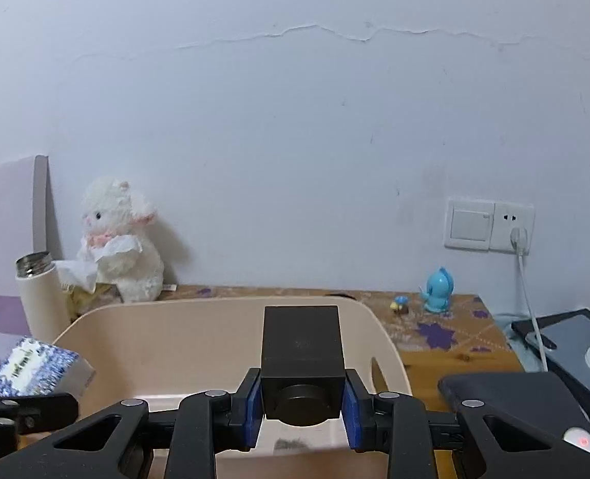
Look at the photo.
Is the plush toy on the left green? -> No, it's white.
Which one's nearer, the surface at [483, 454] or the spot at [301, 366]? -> surface at [483, 454]
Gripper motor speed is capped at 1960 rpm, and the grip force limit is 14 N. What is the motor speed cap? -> The motor speed cap is 1960 rpm.
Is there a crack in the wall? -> Yes, a crack runs along the upper part of the wall.
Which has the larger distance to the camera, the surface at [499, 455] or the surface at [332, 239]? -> surface at [332, 239]
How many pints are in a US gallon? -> 8 pints.
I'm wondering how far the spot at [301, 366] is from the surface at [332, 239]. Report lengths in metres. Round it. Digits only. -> 0.55
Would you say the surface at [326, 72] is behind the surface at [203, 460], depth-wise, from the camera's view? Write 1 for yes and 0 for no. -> 1
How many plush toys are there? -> One.
